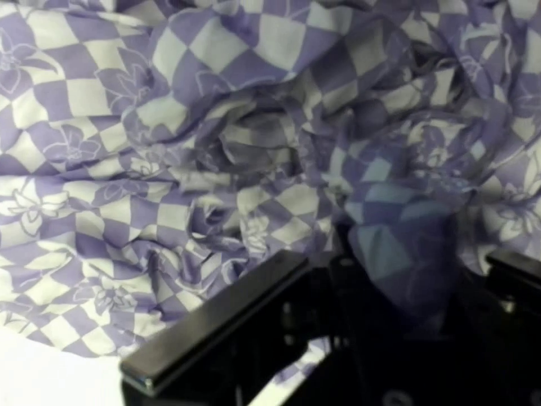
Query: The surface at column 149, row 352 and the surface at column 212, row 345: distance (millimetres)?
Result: About 13mm
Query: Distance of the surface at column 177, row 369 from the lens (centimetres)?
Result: About 8.5cm
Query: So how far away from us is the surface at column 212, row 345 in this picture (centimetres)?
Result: About 9.2cm
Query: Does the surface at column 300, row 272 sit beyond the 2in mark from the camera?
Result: Yes
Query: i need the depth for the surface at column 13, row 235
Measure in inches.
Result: About 7.3in
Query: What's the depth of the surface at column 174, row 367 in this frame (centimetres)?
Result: About 8.5cm
